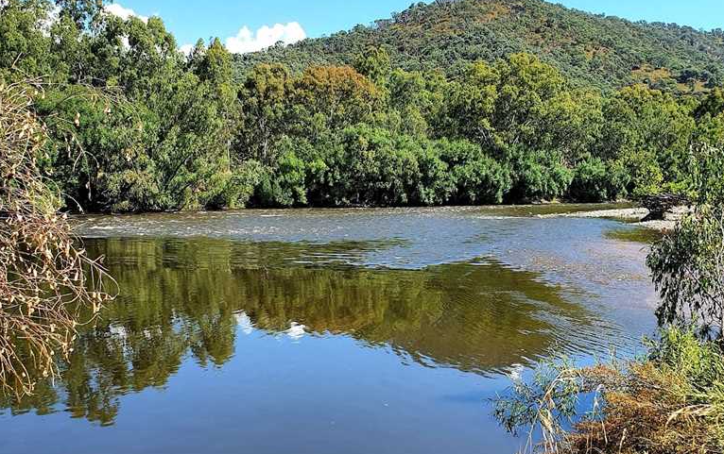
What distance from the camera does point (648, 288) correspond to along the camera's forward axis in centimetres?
1650

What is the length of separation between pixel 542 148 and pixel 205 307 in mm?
49982

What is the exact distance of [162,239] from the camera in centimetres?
2807

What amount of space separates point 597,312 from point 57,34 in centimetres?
4215

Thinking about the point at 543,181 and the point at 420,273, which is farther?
the point at 543,181

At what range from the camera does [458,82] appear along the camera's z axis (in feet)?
231

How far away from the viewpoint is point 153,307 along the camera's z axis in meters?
14.9

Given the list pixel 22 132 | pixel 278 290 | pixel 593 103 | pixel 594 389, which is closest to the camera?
pixel 22 132

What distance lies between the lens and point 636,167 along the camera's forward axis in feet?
195

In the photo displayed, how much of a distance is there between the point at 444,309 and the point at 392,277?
434 centimetres

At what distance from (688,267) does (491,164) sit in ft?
152

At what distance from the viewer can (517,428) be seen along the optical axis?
799 centimetres

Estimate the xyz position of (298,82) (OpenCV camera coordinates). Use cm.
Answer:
(-575, -1301, 5940)

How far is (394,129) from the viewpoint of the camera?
5718 centimetres

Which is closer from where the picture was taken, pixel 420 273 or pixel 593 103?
pixel 420 273

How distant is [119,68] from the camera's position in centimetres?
4433

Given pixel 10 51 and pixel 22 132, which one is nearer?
pixel 22 132

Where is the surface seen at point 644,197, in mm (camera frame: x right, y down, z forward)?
(4338, -450, 10283)

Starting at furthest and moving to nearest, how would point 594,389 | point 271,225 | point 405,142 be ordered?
point 405,142 → point 271,225 → point 594,389

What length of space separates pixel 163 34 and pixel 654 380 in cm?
4543

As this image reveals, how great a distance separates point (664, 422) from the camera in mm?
5564

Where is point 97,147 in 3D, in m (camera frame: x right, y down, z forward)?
(-15.67, -4.71, 38.79)

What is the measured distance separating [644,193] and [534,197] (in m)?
46.8
